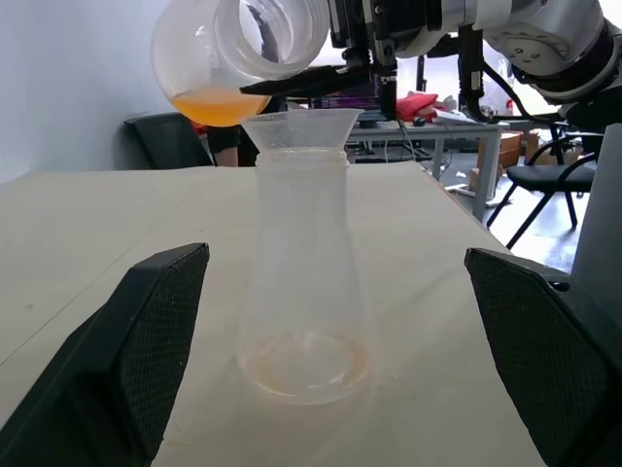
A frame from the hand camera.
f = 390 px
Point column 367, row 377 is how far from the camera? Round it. Around 22 centimetres
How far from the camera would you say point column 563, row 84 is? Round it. Around 30 centimetres
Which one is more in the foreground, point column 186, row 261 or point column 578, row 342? Point column 578, row 342
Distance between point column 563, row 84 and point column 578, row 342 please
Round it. Around 32 centimetres
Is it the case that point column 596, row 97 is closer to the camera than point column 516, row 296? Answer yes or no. No
